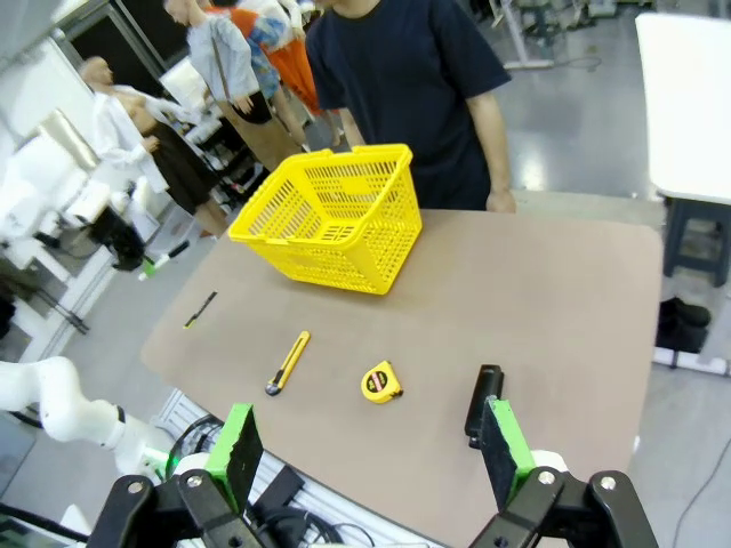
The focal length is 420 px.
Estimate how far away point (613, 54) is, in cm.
258.2
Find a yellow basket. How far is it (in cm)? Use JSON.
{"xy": [334, 219], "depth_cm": 100.2}
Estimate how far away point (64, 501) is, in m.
2.063
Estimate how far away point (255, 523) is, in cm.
71.5
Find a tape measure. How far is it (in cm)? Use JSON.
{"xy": [379, 385], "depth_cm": 65.0}
